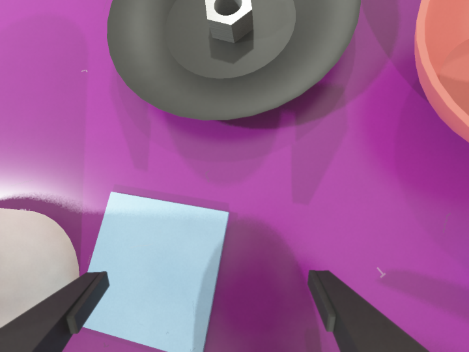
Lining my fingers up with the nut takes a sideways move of one centimetre to the right.
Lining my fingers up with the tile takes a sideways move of three centimetres to the left.
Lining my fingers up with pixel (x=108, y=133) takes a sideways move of seven centimetres to the left.
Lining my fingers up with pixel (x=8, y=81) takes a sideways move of fifteen centimetres to the left.
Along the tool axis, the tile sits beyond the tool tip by two centimetres.
